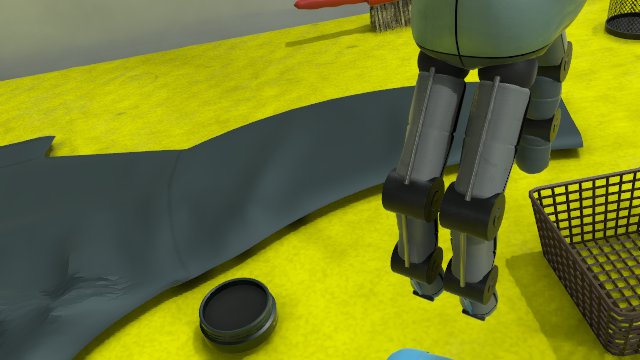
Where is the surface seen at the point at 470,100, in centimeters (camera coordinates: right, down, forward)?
(18.4, -9.7, 67.4)

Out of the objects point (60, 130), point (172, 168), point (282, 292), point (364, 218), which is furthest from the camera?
point (60, 130)

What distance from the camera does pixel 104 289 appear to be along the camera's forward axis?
0.485m

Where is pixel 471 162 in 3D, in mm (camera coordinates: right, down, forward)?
(52, -6, 188)

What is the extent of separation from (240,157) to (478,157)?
0.484 m

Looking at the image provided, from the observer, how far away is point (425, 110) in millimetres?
195

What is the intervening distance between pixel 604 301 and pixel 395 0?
0.680 meters

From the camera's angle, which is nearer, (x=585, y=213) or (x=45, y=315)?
(x=45, y=315)

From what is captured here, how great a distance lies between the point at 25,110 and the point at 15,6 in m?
0.261

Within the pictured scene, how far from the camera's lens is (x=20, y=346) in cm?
44.6

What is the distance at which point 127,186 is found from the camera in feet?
2.064

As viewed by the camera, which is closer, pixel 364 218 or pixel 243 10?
pixel 364 218

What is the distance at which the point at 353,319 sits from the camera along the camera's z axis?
0.449 meters

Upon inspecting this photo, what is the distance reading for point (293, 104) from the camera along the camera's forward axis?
770 millimetres

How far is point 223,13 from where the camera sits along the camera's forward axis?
1071 mm

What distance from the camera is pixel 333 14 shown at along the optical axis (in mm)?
1096

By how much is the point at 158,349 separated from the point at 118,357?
33mm

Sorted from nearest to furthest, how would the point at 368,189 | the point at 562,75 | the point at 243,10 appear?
the point at 562,75, the point at 368,189, the point at 243,10

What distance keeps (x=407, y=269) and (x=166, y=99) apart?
2.297ft

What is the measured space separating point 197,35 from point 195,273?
2.318 feet

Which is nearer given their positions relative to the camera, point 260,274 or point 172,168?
point 260,274

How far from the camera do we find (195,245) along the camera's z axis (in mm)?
527

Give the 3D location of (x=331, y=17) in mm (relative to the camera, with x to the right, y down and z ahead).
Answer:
(23, -324, 1099)
